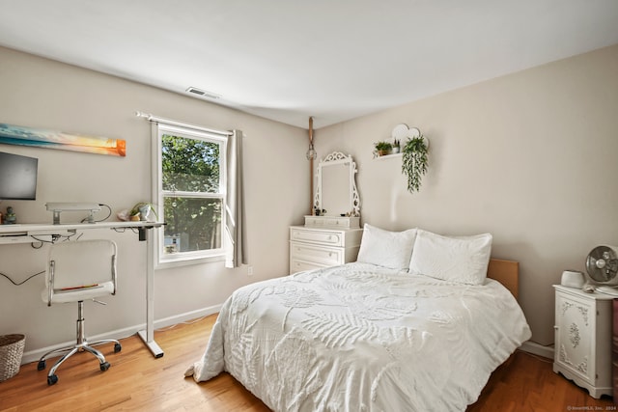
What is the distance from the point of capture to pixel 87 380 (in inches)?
77.8

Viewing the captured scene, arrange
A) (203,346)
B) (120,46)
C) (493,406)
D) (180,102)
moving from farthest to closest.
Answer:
1. (180,102)
2. (203,346)
3. (120,46)
4. (493,406)

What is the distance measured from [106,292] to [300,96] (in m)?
2.57

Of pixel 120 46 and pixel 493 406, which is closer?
pixel 493 406

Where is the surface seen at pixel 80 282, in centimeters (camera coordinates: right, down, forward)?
(-177, 59, 213)

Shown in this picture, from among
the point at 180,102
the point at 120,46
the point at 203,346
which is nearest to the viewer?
the point at 120,46

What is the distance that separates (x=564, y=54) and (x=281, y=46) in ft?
7.42

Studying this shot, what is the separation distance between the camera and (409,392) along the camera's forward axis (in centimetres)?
112

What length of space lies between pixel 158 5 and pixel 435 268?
2.81 meters

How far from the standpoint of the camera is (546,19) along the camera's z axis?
5.85 feet

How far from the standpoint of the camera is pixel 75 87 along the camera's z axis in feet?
7.84

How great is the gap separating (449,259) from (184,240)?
2.75 m

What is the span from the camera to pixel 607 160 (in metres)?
2.07

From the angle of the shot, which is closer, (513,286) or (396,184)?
(513,286)

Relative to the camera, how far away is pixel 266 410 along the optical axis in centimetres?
168

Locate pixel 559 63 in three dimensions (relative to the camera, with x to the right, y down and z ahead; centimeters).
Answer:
(208, -119, 228)

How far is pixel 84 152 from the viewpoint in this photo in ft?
7.93

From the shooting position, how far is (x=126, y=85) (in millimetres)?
2645

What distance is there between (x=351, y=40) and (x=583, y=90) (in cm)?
190

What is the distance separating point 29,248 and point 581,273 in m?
4.27

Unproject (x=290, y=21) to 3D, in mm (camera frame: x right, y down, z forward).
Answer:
(-124, -1216, 1810)

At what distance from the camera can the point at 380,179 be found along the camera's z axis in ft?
11.5

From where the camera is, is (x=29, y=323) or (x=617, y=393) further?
(x=29, y=323)
